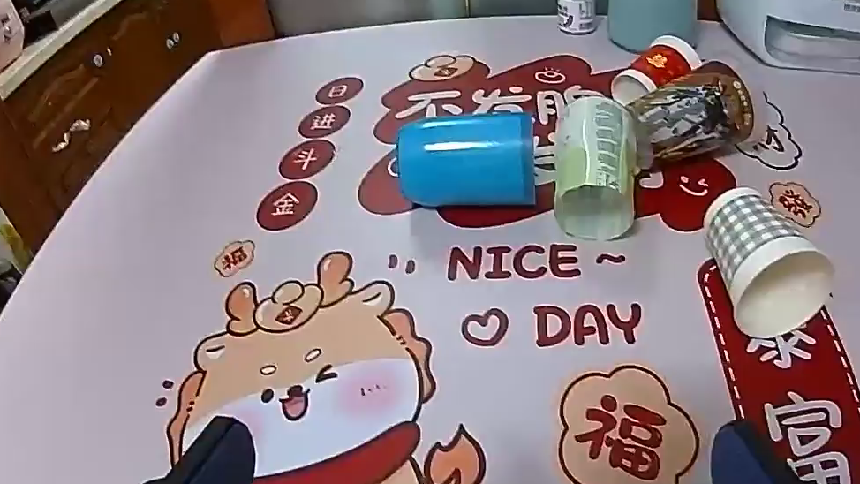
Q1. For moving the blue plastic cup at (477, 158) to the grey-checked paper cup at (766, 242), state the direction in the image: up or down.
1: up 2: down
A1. 2: down

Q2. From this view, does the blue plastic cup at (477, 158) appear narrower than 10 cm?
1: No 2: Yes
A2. 2: Yes

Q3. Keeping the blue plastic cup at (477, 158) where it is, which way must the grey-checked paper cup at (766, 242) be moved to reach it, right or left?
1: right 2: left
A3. 2: left

